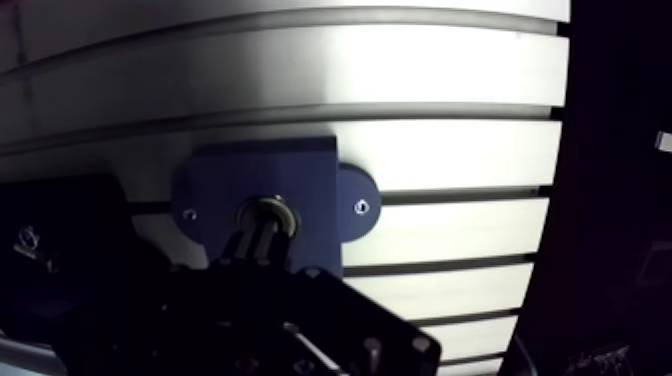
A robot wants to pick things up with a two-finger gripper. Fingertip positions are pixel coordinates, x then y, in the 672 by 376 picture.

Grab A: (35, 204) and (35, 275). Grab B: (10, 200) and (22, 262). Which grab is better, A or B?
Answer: A

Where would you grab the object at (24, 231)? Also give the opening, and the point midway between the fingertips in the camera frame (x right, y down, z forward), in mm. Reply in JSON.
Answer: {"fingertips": [[35, 214], [38, 267]], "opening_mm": 48, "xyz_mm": [-214, 32, 215]}

